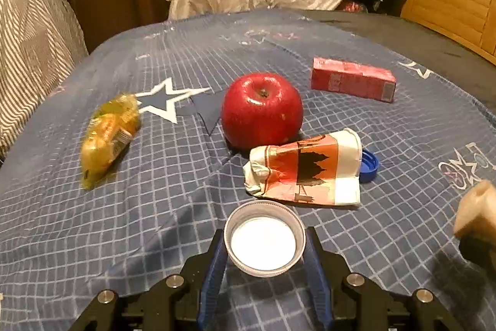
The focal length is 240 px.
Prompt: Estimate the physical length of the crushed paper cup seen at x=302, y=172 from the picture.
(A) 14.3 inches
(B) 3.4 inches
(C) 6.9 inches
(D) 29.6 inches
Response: (B) 3.4 inches

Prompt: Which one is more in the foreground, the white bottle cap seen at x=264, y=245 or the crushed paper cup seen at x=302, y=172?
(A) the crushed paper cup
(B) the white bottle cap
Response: (B) the white bottle cap

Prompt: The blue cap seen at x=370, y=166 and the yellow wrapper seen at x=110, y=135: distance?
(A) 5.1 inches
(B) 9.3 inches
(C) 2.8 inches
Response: (B) 9.3 inches

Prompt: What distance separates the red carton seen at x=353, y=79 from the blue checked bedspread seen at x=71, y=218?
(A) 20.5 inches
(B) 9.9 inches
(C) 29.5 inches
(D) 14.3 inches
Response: (D) 14.3 inches

